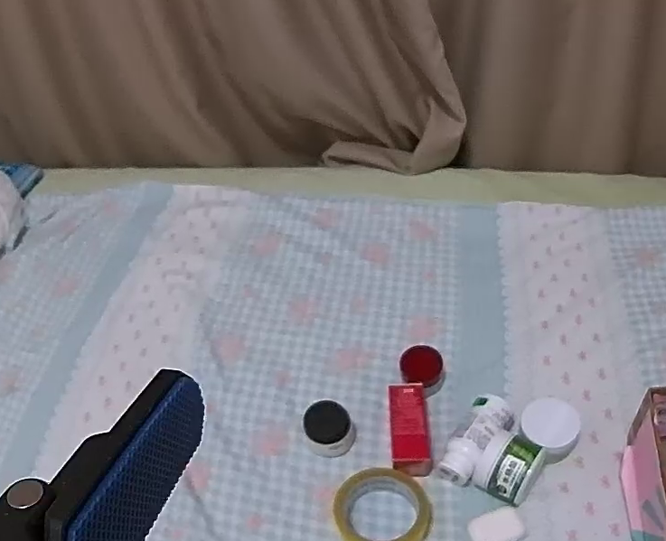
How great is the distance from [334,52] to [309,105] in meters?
0.106

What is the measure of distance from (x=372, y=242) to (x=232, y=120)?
39.0cm

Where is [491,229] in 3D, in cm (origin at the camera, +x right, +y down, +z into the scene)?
(26.1, -6.7, 89.5)

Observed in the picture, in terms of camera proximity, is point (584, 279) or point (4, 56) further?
point (4, 56)

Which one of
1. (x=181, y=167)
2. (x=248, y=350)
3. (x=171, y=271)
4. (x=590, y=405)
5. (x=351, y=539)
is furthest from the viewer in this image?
(x=181, y=167)

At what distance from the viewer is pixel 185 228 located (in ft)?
3.235

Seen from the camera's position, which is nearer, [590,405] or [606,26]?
[590,405]

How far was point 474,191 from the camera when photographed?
3.220ft

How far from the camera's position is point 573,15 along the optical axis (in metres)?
0.813

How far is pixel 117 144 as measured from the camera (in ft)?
3.730

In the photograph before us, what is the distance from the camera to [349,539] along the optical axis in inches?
21.17

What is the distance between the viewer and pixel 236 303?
2.742 ft

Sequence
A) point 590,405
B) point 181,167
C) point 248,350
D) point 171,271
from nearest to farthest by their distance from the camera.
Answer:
point 590,405
point 248,350
point 171,271
point 181,167

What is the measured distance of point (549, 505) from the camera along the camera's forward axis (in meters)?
0.540

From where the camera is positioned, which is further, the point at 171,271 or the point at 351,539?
the point at 171,271

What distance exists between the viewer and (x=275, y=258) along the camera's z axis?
90.6cm

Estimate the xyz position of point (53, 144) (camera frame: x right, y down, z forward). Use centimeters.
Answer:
(-64.7, -26.6, 113.7)

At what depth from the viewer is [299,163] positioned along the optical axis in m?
1.108

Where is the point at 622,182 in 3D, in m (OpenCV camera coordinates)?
(0.553, -0.166, 0.963)

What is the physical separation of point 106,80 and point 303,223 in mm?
521

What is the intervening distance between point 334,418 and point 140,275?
1.488 feet

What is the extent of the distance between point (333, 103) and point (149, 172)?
45.2 centimetres

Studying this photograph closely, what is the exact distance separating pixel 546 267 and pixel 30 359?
0.823m
